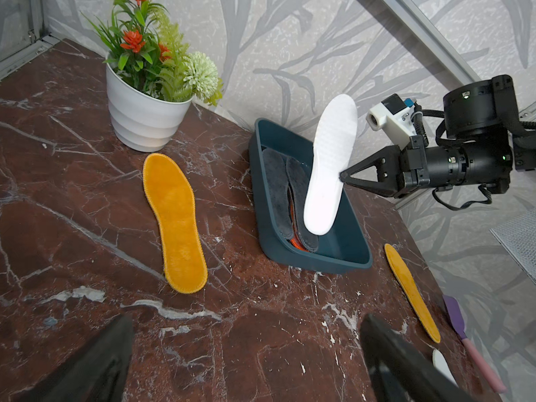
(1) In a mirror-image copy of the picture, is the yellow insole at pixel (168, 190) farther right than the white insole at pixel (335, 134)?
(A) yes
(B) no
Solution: (A) yes
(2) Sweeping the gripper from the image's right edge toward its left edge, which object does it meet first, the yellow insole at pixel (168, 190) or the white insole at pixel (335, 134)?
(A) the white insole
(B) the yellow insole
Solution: (A) the white insole
